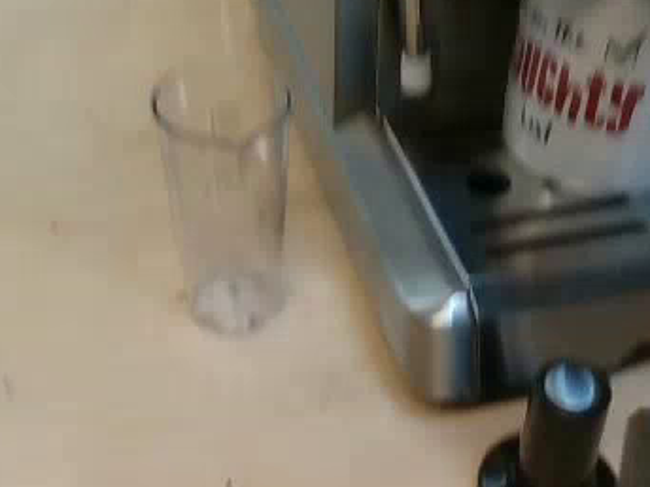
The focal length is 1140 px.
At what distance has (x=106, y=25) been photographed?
2.170 feet

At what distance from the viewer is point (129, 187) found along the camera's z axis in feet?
1.820

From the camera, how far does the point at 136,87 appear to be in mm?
617

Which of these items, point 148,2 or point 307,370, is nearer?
point 307,370

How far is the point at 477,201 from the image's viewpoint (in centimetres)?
46.4

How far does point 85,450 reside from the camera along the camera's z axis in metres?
0.440

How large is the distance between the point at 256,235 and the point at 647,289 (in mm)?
147

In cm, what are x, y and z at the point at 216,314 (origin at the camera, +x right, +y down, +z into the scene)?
(-4.5, 3.0, 47.7)

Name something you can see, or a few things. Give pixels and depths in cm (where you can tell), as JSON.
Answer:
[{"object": "mug", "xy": [588, 70], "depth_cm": 42.8}, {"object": "drip tray", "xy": [567, 231], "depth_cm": 45.0}, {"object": "tamper", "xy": [552, 455], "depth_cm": 38.1}, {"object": "glass", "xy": [223, 212]}]

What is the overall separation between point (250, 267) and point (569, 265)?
0.405 feet

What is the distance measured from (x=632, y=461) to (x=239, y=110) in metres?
0.343

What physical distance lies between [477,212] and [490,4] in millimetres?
87

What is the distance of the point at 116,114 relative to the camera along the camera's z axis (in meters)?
0.599

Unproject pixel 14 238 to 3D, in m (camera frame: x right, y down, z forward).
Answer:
(-0.145, -0.002, 0.527)

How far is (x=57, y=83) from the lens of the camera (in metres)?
0.618

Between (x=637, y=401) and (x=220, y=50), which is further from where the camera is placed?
(x=220, y=50)

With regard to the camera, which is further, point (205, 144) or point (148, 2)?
point (148, 2)

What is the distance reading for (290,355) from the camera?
47.5cm
